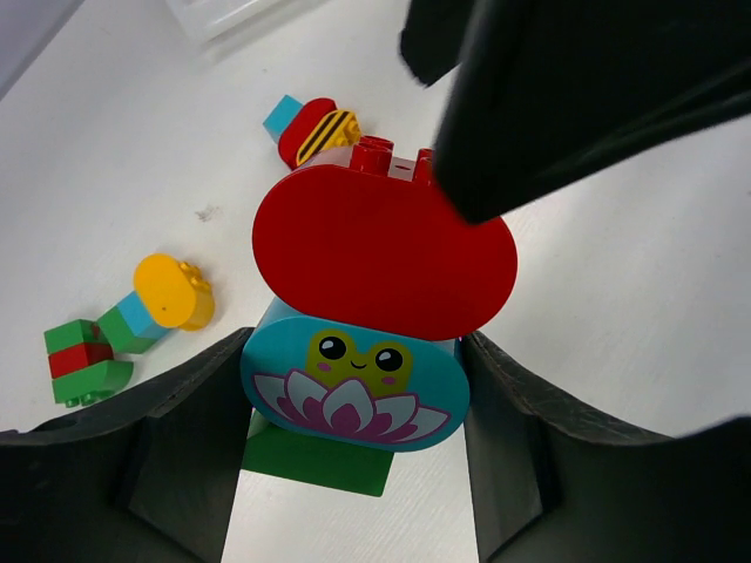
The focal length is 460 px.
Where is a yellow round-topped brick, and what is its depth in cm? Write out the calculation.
Location: (170, 286)
Edge pixels: (150, 255), (199, 328)
Size in pixels = sqrt((199 - 150)^2 + (328 - 255)^2) = 88 px
True size: about 6.8 cm
Distance from the camera = focal length * true size / size in pixels = 460 * 6.8 / 88 = 35.5 cm
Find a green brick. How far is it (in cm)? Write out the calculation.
Location: (277, 452)
Edge pixels: (248, 440), (387, 479)
Size in pixels = sqrt((387 - 248)^2 + (479 - 440)^2) = 144 px
True size: about 4.3 cm
Distance from the camera = focal length * true size / size in pixels = 460 * 4.3 / 144 = 13.7 cm
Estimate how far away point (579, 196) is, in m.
0.350
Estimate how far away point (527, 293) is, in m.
0.342
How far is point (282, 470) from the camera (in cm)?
13.6
